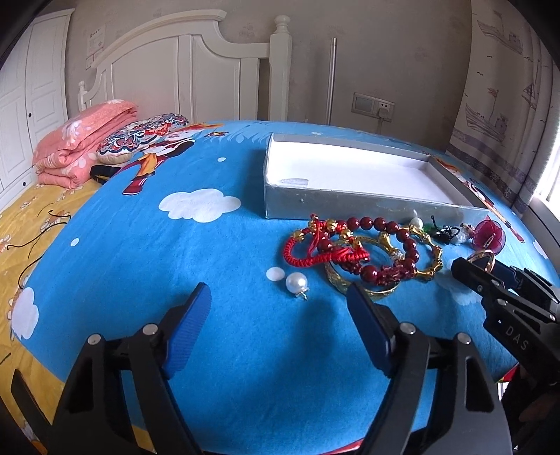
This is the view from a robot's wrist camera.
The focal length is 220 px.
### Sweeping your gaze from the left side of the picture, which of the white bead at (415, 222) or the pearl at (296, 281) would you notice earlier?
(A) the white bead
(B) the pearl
B

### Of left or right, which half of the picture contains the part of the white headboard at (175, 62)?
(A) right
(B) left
B

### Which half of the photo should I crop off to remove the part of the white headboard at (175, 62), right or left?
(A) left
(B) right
A

